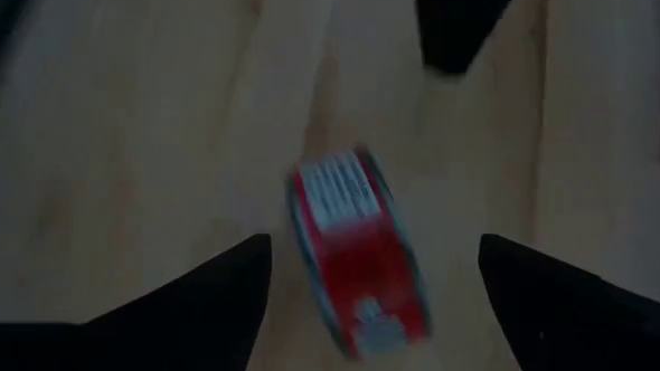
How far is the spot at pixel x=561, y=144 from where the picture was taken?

I'd say 0.212 metres.

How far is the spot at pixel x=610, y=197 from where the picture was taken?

I'd say 0.203 metres.

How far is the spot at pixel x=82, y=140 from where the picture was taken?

I'd say 0.222 metres.

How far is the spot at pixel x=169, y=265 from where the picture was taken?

I'd say 0.202 metres.

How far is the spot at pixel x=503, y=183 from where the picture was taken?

I'd say 0.207 metres.

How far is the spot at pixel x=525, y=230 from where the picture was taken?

I'd say 0.200 metres.

